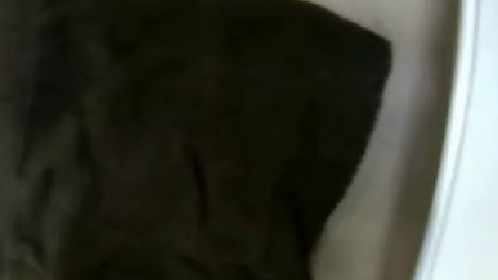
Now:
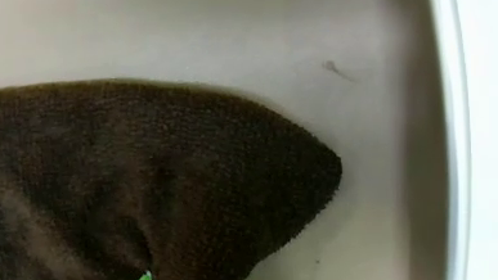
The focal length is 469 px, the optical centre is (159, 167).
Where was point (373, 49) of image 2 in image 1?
[409, 22]
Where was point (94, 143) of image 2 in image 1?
[183, 21]
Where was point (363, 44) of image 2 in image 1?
[403, 16]
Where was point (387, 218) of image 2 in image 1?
[391, 159]
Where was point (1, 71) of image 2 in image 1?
out of view
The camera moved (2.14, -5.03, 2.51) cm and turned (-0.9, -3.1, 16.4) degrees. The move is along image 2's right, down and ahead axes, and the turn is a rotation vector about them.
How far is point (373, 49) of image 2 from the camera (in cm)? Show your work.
Same point in image 1: (409, 22)
Lens distortion: too large to triangulate
Depth ≈ 12.9 cm
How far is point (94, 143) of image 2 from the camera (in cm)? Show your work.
Same point in image 1: (183, 21)
Lens distortion: small
With the camera's turn undone = (183, 21) rotated by (0.9, 3.1, -16.4) degrees = (165, 8)
Disparity in y = 8 - 143 = -135 px
Pixels from centre = 8 - 167 = -159 px
Depth = (focal length · move down - pixels from centre · move ahead) / disparity = (469 · (-5.03) - (-159) · 2.51) / (-135) = (-2359.07 - (-399.09)) / (-135) = -1959.98 / (-135) = 14.5 cm
